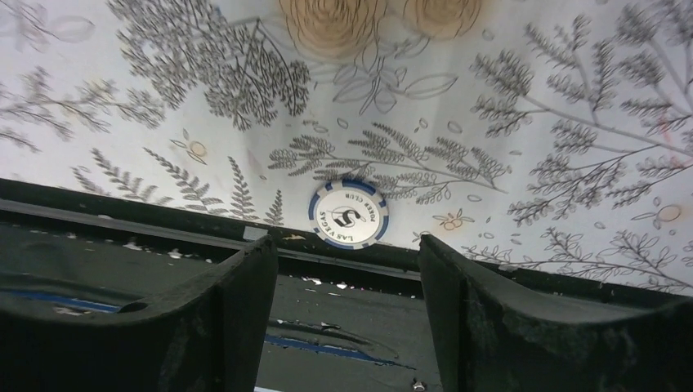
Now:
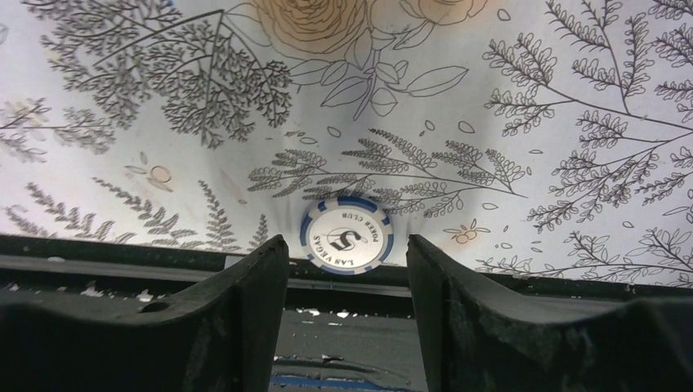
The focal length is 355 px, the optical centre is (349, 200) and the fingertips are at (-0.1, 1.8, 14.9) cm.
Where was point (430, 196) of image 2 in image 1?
[422, 185]
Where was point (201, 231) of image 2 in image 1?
[226, 200]
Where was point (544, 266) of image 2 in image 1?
[523, 258]
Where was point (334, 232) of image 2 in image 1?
[338, 210]
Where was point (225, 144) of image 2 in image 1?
[253, 127]
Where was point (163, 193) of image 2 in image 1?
[198, 165]
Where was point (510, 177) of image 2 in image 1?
[492, 174]
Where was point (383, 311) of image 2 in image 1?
[377, 287]
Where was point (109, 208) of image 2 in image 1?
[154, 174]
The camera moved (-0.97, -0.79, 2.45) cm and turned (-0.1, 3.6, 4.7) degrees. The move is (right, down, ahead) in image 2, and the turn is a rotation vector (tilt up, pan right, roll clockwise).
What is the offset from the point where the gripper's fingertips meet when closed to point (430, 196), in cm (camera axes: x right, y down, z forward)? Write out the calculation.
Same point in image 1: (422, 185)
Lens distortion: small
Corrected for the turn = (422, 185) rotated by (0.1, -3.6, -4.7) degrees = (398, 180)
Disparity in x = 398 - 430 = -32 px
Pixels from centre = 398 - 349 = 49 px
Depth = (focal length * move right - pixels from centre * move ahead) / disparity = (355 * (-0.97) - 49 * 2.45) / (-32) = (-344.35 - 120.05) / (-32) = -464.4 / (-32) = 14.5 cm
Right of the camera = (x - centre x) * depth / focal length = (430 - 349) * 14.5 / 355 = 3.3 cm
Down from the camera = (y - centre y) * depth / focal length = (196 - 200) * 14.5 / 355 = -0.2 cm
Offset = (right, down, depth) - fingertips = (3.3, -0.2, 14.5) - (-0.1, 1.8, 14.9) = (3.4, -2.0, -0.4) cm
If I closed now, would that point be between the fingertips? maybe
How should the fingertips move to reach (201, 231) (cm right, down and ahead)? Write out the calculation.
Same point in image 1: (226, 200)
Lens distortion: small
Corrected for the turn = (226, 200) rotated by (0.1, -3.6, -4.7) degrees = (201, 211)
Disparity in y = 211 - 231 = -20 px
Pixels from centre = 211 - 200 = 11 px
Depth = (focal length * move down - pixels from centre * move ahead) / disparity = (355 * (-0.79) - 11 * 2.45) / (-20) = (-280.45 - 26.95) / (-20) = -307.4 / (-20) = 15.4 cm
Right of the camera = (x - centre x) * depth / focal length = (201 - 349) * 15.4 / 355 = -6.4 cm
Down from the camera = (y - centre y) * depth / focal length = (231 - 200) * 15.4 / 355 = 1.3 cm
Offset = (right, down, depth) - fingertips = (-6.4, 1.3, 15.4) - (-0.1, 1.8, 14.9) = (-6.3, -0.5, 0.5) cm
If I closed now, would that point be between the fingertips? no
